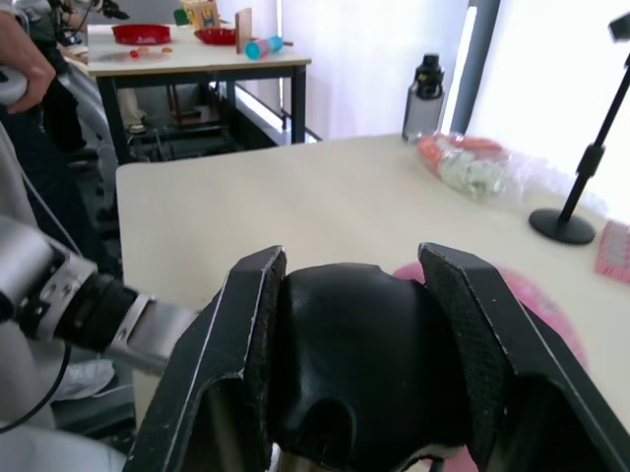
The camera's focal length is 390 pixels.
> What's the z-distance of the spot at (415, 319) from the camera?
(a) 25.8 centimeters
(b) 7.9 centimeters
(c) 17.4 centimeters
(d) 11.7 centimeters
b
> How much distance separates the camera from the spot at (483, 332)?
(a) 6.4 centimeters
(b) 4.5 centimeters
a
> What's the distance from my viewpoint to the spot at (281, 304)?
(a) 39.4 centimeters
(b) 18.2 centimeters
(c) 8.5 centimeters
c
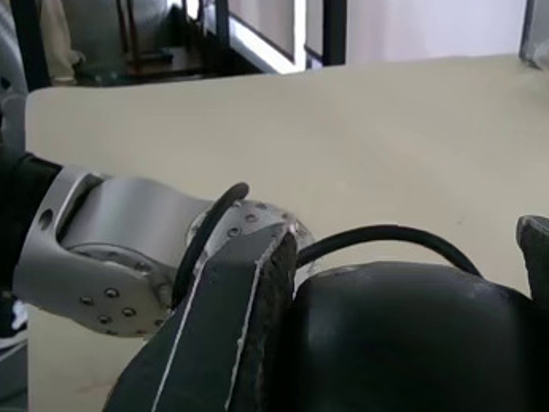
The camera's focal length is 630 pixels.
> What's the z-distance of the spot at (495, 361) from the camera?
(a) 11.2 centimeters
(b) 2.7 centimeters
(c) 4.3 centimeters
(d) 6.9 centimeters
d
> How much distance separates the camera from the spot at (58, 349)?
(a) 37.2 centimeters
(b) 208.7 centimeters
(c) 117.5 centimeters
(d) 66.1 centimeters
a
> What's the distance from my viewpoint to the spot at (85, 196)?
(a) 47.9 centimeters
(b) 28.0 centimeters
b
